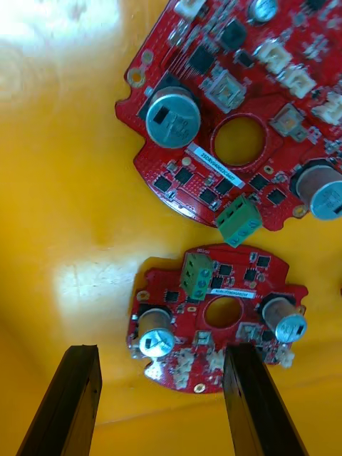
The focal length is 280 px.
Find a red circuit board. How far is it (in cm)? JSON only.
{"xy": [316, 41], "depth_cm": 8.5}
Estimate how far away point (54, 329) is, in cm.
14.6
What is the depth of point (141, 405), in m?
0.18
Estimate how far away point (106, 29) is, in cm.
8.7
